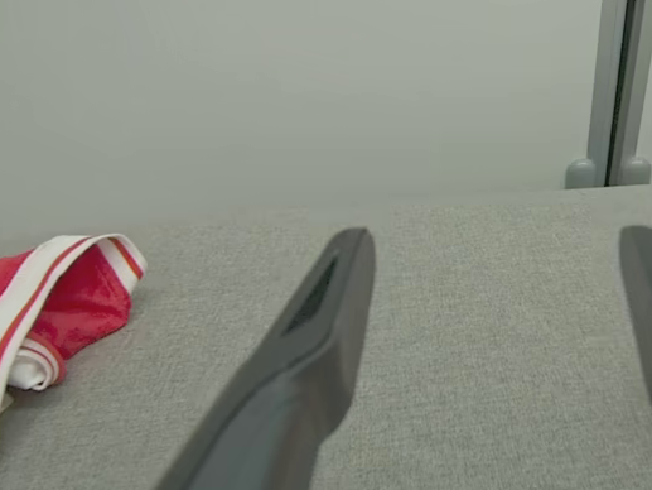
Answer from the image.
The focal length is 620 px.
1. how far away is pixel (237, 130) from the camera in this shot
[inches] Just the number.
29.9
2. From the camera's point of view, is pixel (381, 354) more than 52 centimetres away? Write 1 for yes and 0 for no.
0
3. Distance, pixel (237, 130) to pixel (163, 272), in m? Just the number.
0.386
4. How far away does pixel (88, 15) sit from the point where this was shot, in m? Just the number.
0.706
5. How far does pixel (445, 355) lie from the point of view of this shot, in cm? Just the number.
29.2
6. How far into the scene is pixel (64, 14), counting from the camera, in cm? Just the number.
70.7
